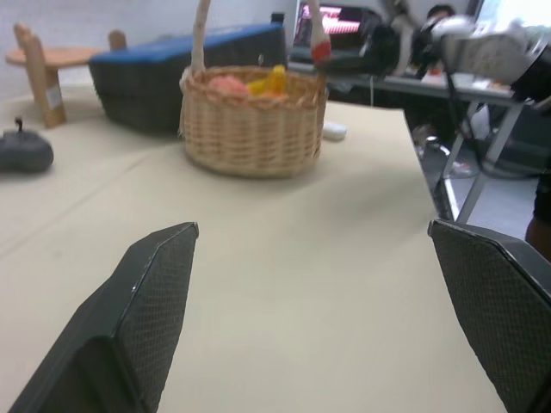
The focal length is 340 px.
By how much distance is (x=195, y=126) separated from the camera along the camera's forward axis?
427mm

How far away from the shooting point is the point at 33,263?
0.283m

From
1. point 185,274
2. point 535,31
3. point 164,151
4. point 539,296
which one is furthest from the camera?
point 164,151

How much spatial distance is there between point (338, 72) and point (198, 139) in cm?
18.9

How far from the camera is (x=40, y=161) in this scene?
0.415 meters

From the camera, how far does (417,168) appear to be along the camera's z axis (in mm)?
521

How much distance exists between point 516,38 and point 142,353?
0.462 metres

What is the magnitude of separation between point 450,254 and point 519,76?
40.4cm

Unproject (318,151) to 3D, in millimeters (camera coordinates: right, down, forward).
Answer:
(62, -78, 465)

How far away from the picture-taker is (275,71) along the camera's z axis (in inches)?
19.83

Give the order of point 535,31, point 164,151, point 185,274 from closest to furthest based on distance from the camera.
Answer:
point 185,274 → point 535,31 → point 164,151

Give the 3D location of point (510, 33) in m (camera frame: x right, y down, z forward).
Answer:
(0.255, -0.188, 0.359)

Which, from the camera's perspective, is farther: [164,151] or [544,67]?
[164,151]

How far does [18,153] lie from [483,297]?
0.492 meters

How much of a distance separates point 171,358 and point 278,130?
34.8cm

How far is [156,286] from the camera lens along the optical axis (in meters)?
0.069

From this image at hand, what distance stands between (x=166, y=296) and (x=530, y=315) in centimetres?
7.2

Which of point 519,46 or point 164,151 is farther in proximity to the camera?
point 164,151

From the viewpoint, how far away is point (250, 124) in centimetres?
39.5

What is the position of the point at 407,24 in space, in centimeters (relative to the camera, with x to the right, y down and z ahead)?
(14.5, -19.8, 36.2)

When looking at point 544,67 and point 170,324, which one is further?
point 544,67

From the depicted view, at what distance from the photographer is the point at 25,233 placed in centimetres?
31.8

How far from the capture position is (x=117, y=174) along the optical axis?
0.428 metres
